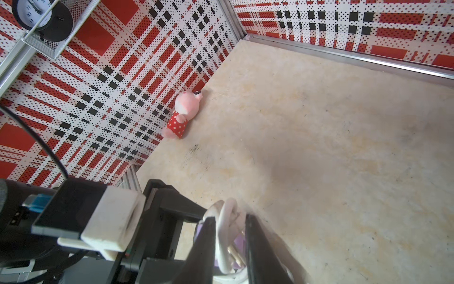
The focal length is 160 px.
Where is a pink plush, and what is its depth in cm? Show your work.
Location: (188, 99)
Opposite edges: (172, 138), (192, 93)
Apparent size = √((192 - 172)² + (138 - 93)²) = 49 px
Real size ≈ 17.2 cm
Depth = focal length × real size / apparent size = 160 × 17.2 / 49 = 56.2 cm
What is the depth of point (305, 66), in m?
0.472
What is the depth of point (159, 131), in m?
0.736
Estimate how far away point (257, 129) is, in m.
0.470
